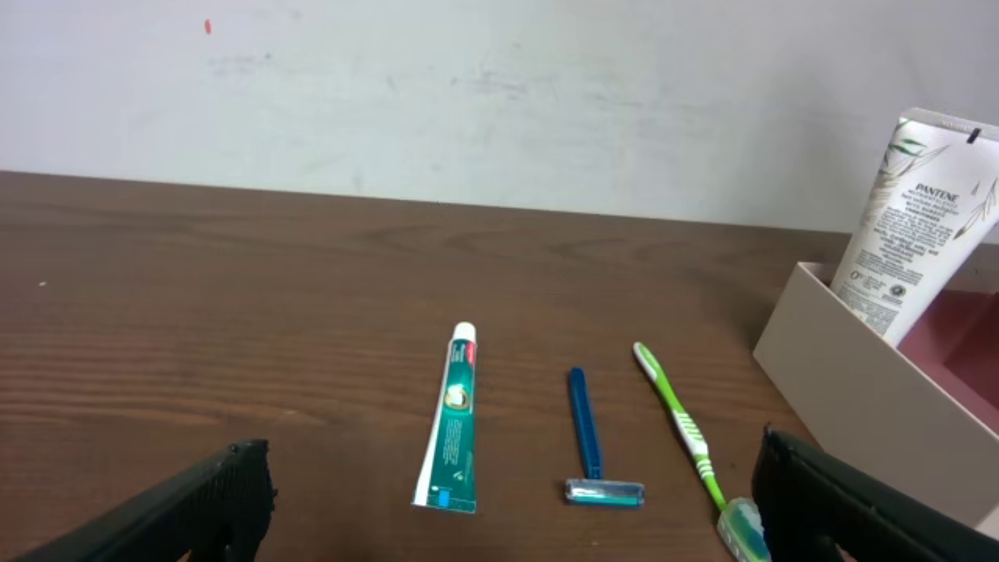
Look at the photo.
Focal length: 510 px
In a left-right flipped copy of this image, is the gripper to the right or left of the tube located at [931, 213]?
right
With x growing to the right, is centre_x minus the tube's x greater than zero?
no
